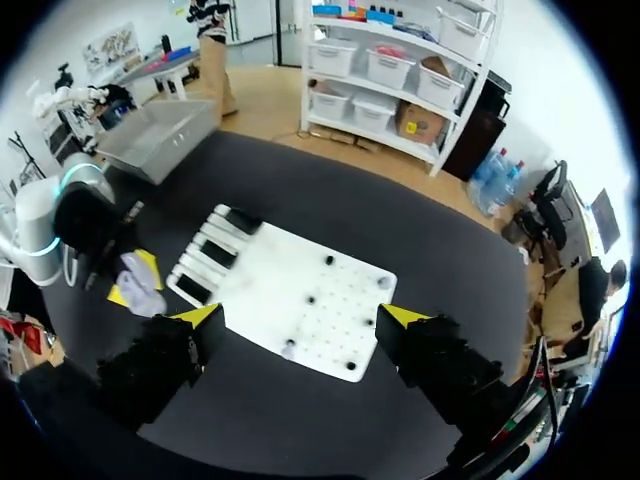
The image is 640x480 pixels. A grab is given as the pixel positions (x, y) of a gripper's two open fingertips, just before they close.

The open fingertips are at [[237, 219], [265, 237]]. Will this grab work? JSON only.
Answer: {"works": false, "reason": "finger_hits_object"}

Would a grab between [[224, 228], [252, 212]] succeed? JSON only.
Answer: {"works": true}

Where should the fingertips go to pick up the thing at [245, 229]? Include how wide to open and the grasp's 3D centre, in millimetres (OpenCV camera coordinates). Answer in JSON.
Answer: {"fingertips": [[236, 238], [255, 213]], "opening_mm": 47, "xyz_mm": [-89, -11, 300]}

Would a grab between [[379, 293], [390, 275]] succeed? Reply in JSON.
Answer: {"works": true}

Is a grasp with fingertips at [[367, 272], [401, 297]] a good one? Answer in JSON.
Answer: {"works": true}

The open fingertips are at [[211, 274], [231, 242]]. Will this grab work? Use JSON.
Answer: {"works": true}

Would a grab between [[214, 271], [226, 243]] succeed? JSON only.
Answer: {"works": true}

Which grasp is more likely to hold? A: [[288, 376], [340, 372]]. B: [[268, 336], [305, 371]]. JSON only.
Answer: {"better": "B", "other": "misses"}

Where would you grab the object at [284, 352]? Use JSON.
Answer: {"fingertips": [[273, 351], [303, 351]]}

